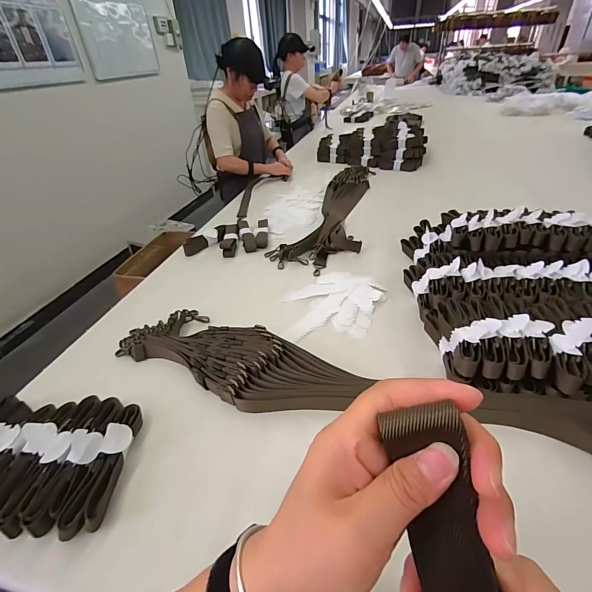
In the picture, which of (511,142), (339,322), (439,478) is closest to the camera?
(439,478)

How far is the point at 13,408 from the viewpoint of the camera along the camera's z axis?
0.573 meters

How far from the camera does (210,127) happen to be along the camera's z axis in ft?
5.233

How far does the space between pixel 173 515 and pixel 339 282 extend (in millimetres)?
630

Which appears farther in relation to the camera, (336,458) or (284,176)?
(284,176)

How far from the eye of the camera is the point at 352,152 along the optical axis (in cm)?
189.5

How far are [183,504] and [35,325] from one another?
212.0 cm

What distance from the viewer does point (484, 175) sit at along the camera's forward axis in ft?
5.282

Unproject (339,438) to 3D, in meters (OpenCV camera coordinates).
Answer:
(0.021, 0.070, 0.162)

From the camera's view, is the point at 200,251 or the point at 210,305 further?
the point at 200,251

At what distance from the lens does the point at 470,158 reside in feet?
5.881

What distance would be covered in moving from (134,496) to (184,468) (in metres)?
0.074

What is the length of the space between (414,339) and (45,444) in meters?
0.685

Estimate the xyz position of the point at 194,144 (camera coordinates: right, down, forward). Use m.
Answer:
(-0.528, -0.784, 1.717)

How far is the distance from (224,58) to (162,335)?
4.646 ft

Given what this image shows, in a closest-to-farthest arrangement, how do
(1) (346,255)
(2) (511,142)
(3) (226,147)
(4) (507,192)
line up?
(1) (346,255)
(4) (507,192)
(3) (226,147)
(2) (511,142)

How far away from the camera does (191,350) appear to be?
67.6 centimetres

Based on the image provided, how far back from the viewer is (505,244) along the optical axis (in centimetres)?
83.9

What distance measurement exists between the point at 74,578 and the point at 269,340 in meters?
0.436

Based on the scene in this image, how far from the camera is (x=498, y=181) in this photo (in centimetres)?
152.9

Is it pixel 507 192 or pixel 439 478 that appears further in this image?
pixel 507 192

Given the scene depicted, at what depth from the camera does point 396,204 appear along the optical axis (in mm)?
1351

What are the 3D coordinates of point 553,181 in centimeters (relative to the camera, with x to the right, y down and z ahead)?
(114.2, -50.6, 146.9)
